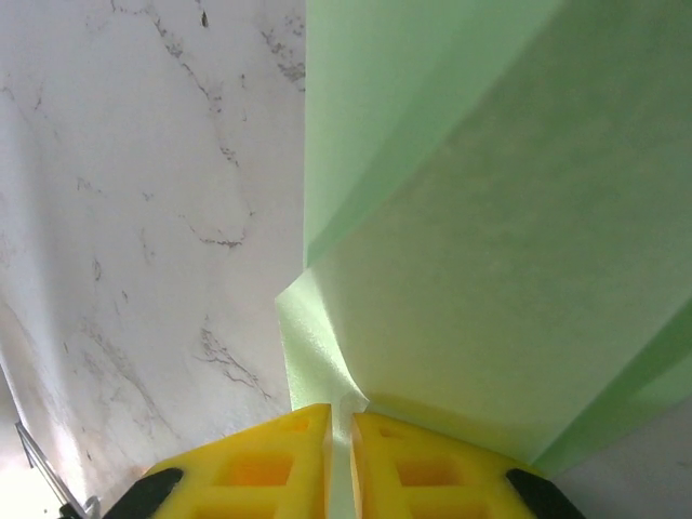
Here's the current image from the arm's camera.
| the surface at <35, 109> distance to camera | 7.0 inches |
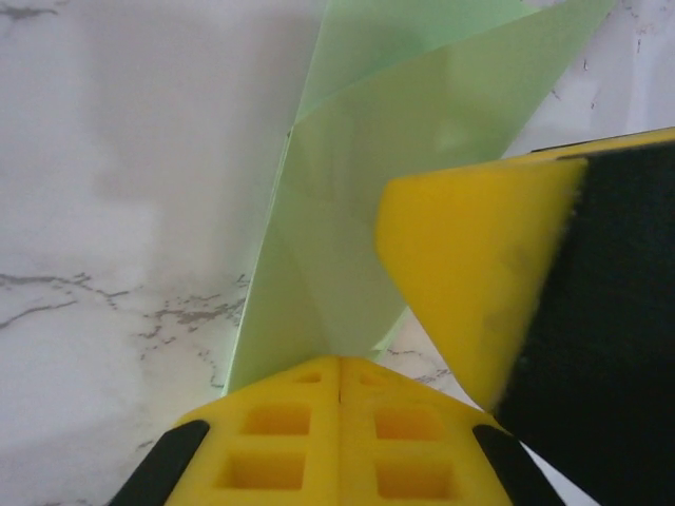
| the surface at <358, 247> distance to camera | 3.7 inches |
